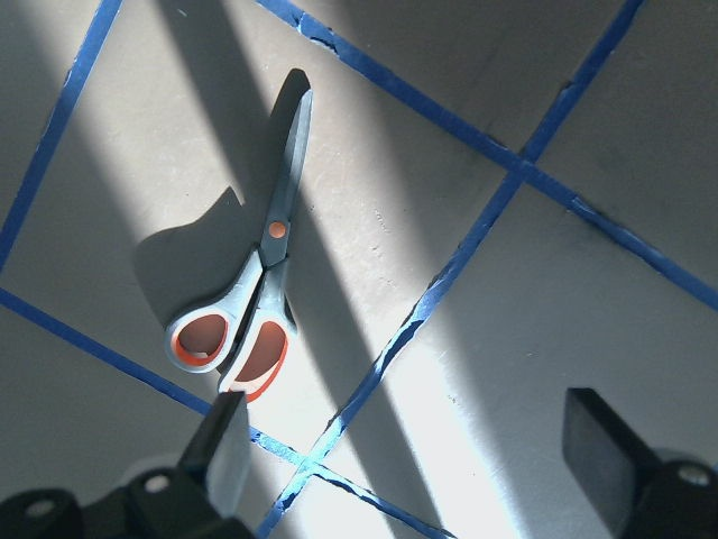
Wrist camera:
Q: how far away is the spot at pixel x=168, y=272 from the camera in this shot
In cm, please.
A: About 32.0 cm
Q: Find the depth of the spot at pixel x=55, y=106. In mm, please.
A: About 295 mm
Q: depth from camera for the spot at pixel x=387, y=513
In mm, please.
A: About 364 mm
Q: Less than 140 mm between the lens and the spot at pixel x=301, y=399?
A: No
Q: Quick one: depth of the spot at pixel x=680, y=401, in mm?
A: About 337 mm
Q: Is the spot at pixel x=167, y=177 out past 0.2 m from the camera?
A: Yes
